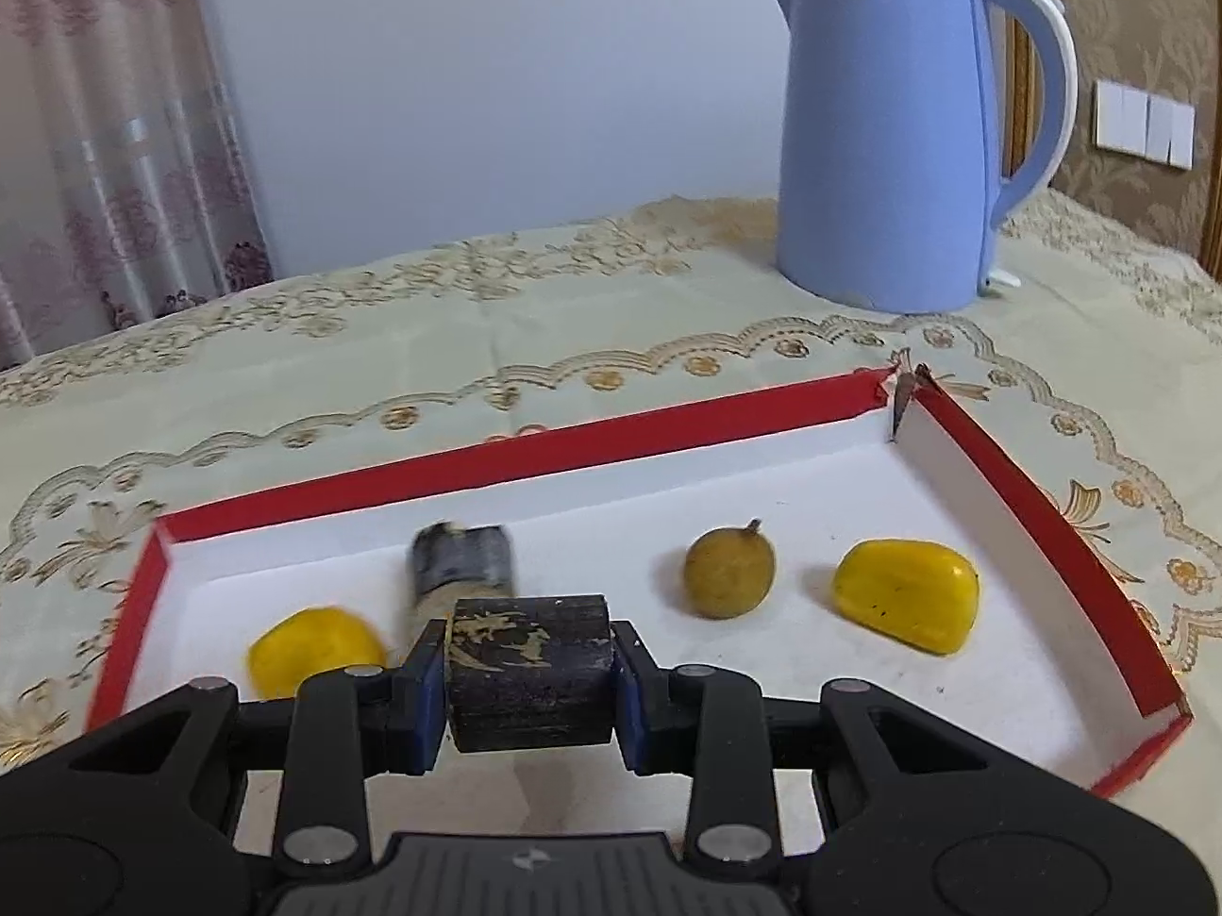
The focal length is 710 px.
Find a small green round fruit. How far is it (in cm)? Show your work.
Position in the image: (731, 566)
Opposite edges: (683, 583), (775, 561)
Span in the image = √((775 - 683)² + (583 - 561)²) = 95 px
Real span ≈ 3.1 cm
Depth = focal length × real span / span in the image = 710 × 3.1 / 95 = 23.2 cm
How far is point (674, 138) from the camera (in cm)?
100.7
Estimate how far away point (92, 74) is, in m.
0.832
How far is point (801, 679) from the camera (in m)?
0.202
